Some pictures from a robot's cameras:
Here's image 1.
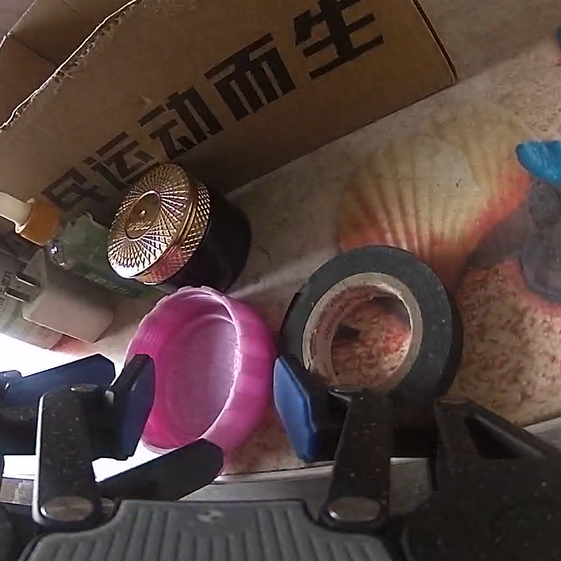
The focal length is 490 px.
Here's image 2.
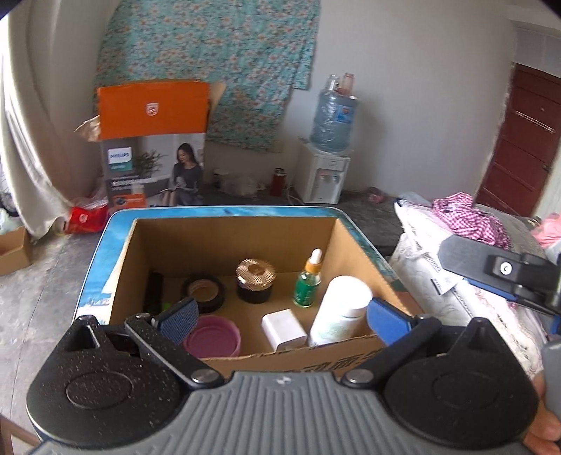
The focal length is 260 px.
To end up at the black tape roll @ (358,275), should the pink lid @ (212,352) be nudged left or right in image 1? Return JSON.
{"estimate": "right"}
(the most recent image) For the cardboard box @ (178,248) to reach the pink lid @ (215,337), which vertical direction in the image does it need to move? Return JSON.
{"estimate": "down"}
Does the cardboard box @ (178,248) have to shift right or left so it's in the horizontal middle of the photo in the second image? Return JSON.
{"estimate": "right"}
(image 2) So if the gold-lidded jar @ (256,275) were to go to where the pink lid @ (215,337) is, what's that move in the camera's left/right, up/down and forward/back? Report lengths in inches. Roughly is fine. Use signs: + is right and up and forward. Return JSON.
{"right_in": -2, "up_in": -3, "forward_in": -2}
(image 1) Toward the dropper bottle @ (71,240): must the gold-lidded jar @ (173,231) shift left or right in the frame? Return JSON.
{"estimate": "left"}
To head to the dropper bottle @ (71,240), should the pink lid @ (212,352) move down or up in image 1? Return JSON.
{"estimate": "up"}
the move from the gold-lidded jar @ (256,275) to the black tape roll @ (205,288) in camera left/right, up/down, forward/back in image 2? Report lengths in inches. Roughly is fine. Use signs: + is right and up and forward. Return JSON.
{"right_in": -3, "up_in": -1, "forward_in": 0}
